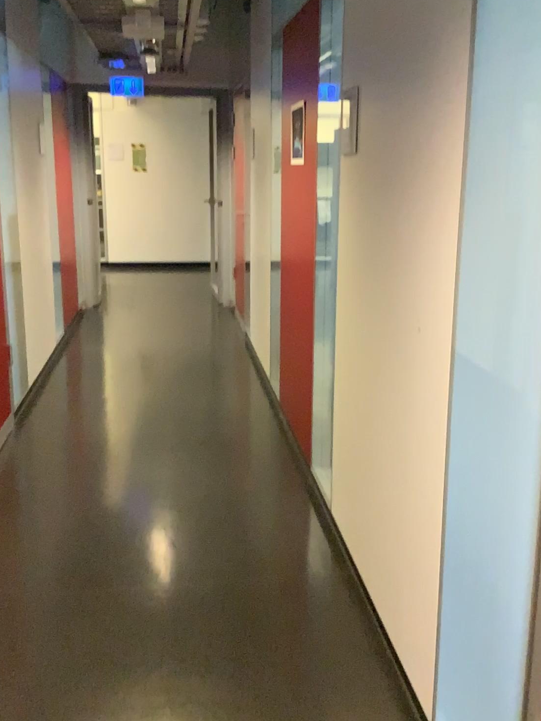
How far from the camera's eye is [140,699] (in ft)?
7.17

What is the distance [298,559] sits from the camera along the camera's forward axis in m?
2.92

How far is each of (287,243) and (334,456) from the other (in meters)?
1.18

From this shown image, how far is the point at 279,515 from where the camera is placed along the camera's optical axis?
3.29 metres

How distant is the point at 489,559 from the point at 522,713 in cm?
30

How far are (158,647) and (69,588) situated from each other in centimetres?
47

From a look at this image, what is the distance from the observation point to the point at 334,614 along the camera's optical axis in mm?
2567

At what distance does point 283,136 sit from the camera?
378cm

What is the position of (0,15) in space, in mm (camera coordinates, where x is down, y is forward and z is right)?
(-1903, 4319, -1490)

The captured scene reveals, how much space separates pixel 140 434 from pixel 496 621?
9.54 ft

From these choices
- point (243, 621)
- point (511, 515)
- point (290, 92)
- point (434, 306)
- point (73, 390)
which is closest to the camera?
point (511, 515)

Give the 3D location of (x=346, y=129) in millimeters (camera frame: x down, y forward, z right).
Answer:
(-803, 2700, 262)

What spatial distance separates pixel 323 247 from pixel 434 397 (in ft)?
5.64

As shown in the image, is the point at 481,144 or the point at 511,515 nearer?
the point at 511,515

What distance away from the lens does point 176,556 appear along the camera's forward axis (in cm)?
295

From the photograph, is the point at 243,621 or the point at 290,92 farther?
the point at 290,92

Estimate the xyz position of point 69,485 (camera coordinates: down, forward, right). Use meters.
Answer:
(0.56, 3.55, -0.89)

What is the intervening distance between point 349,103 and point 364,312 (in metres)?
0.72

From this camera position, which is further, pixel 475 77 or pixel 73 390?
pixel 73 390

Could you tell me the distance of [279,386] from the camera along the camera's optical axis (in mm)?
4132

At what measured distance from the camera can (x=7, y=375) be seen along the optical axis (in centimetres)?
403

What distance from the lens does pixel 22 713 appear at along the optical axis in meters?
2.12

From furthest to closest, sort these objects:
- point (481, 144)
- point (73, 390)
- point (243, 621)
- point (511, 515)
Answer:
point (73, 390) > point (243, 621) > point (481, 144) > point (511, 515)
